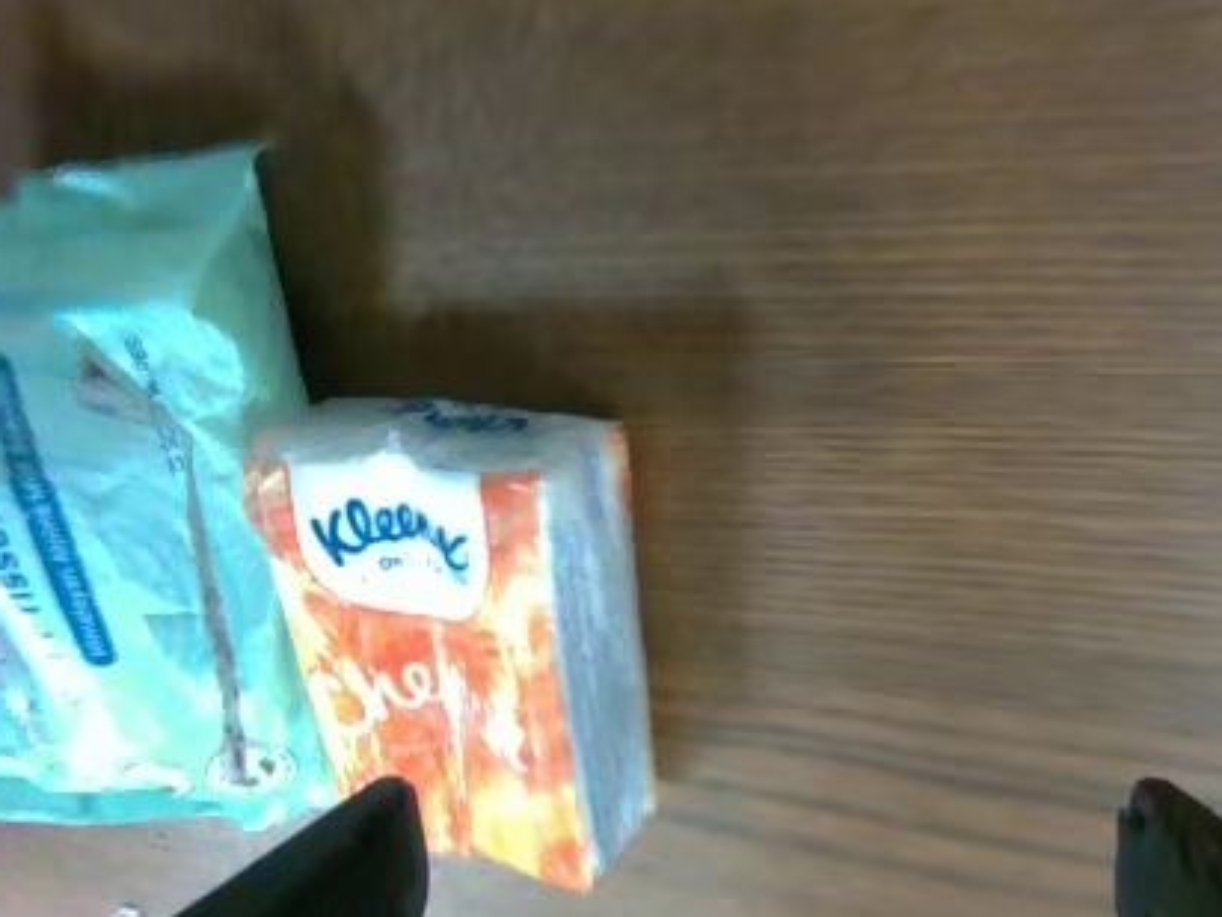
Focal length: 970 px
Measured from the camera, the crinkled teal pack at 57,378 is 5.2 in away.
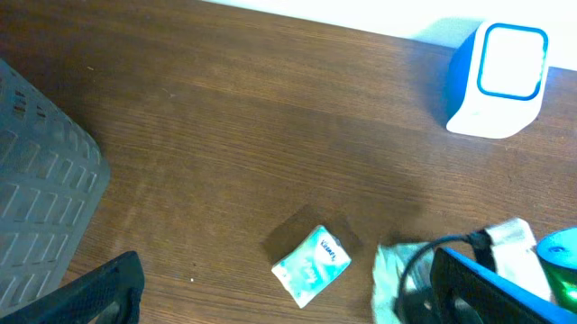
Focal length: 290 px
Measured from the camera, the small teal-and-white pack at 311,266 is 12.5 in away.
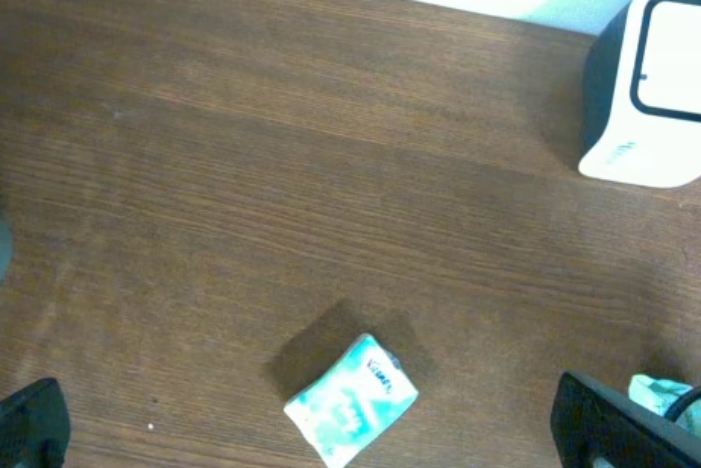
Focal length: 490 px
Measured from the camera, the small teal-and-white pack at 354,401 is 12.5 in away.
